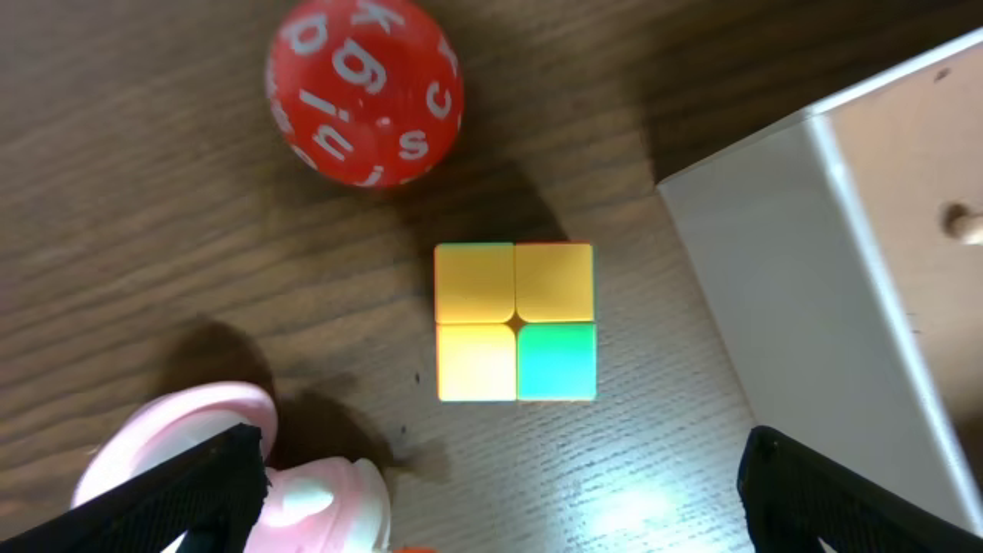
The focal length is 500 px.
**Question:** In this gripper camera view, is the colour cube at (x=513, y=306) too wide to fit between fingers that open to 0.03 meters? Return a boolean.
**Answer:** True

**Question:** Toward which side of the frame must the red toy be moved to get to the colour cube at (x=513, y=306)? Say left or right.
**Answer:** Right.

**Question:** Tell me whether the colour cube at (x=513, y=306) needs to go down or up in the image to reach the red toy.
**Answer:** Up.

